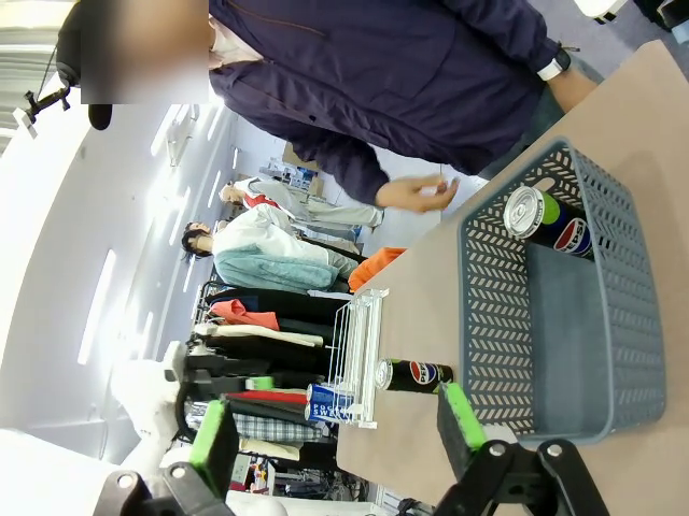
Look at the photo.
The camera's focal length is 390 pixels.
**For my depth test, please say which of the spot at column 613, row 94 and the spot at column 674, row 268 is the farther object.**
spot at column 613, row 94

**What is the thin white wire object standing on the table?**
It is a white wire rack.

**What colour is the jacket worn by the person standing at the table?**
The jacket is dark navy blue.

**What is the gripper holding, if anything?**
Nothing

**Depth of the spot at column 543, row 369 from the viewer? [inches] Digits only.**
18.4

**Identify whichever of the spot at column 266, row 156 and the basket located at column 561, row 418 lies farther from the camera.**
spot at column 266, row 156

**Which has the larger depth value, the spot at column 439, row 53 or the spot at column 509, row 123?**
spot at column 509, row 123

